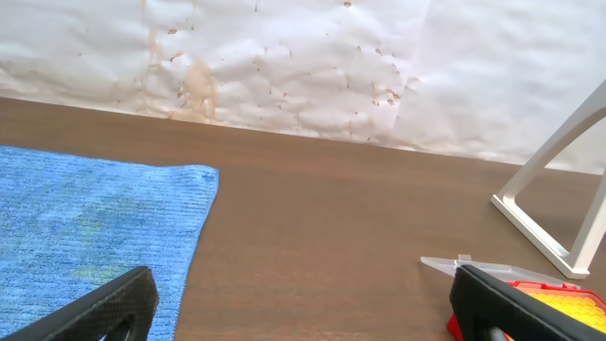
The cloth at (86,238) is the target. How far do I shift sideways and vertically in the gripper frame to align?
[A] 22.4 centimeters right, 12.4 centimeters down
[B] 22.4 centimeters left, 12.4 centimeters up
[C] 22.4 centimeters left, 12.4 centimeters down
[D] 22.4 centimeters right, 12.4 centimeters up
C
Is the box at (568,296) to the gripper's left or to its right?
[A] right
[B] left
A
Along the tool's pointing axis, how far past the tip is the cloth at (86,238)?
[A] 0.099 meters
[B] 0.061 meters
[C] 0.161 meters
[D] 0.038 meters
C
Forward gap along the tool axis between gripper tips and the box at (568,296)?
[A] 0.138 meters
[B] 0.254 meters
A
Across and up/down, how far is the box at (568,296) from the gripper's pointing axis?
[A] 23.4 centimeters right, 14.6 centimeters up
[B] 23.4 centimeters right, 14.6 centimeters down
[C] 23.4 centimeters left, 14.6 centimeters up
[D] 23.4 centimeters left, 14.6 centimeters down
B
